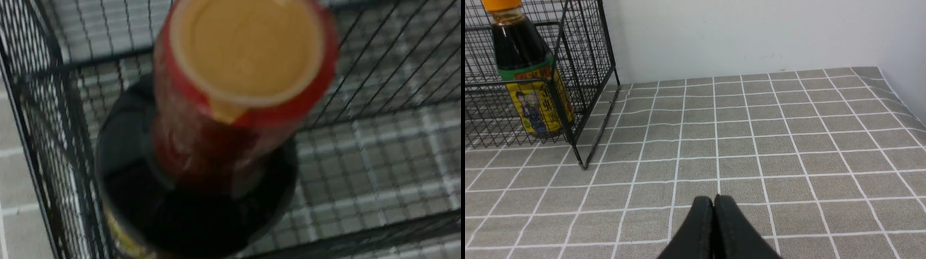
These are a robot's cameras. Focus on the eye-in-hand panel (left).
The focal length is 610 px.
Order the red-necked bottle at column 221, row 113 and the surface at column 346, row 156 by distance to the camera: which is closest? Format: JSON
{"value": "red-necked bottle at column 221, row 113"}
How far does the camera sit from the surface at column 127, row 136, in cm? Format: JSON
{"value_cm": 17.4}
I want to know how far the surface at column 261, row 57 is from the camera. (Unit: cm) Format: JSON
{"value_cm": 11.0}
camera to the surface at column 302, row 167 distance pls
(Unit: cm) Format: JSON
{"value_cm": 41.0}
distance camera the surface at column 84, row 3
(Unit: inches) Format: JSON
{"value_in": 13.8}
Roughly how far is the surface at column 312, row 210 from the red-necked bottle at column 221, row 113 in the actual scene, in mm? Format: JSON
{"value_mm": 303}
